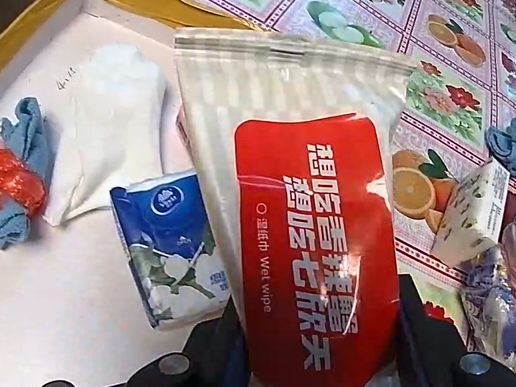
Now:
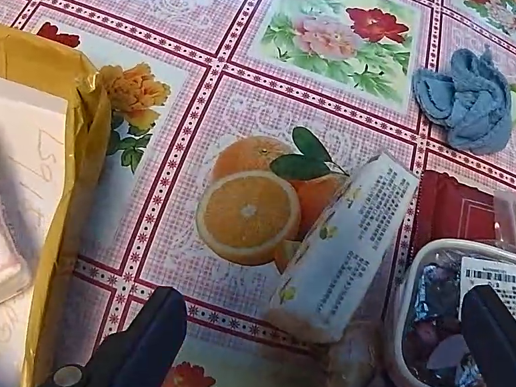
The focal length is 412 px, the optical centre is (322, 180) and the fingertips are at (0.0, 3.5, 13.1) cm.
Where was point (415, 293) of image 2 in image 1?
out of view
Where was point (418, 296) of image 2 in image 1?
out of view
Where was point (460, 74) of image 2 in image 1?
out of view
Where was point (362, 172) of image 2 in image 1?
[486, 167]
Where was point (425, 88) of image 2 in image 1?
[494, 138]
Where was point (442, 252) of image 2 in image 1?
out of view
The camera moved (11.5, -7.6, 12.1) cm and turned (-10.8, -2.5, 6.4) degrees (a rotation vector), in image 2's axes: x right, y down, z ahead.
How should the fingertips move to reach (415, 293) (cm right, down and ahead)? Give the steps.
In image 1: out of view, so can't triangulate
Depth by eye ≈ 14.4 cm
Right of the camera ≈ 3.4 cm
Down from the camera ≈ 4.1 cm
From the fingertips = (right, down, depth) − fingertips = (3.4, 4.1, 14.4) − (0.0, 3.5, 13.1) = (3.4, 0.6, 1.3) cm
Would closing now pinch that exact spot? maybe
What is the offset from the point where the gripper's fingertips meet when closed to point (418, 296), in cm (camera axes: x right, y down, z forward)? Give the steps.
In image 1: out of view, so can't triangulate
Depth by eye ≈ 14.4 cm
Right of the camera ≈ 3.5 cm
Down from the camera ≈ 4.2 cm
From the fingertips = (right, down, depth) − fingertips = (3.5, 4.2, 14.4) − (0.0, 3.5, 13.1) = (3.5, 0.7, 1.3) cm
Would closing now pinch that exact spot? maybe
